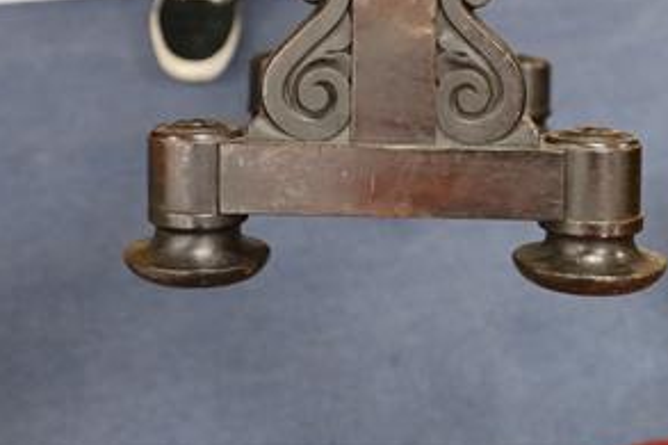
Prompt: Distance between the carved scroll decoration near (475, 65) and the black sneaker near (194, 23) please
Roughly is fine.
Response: 4 ft

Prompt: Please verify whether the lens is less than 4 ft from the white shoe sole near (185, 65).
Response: no

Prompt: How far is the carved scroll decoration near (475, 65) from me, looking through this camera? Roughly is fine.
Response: 6 ft

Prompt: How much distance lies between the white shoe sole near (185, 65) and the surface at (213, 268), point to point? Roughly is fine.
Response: 4 ft

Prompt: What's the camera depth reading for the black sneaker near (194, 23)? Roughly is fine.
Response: 10 ft

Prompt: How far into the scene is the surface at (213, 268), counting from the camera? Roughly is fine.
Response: 6 ft

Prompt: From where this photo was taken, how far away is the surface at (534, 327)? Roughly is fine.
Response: 9 ft

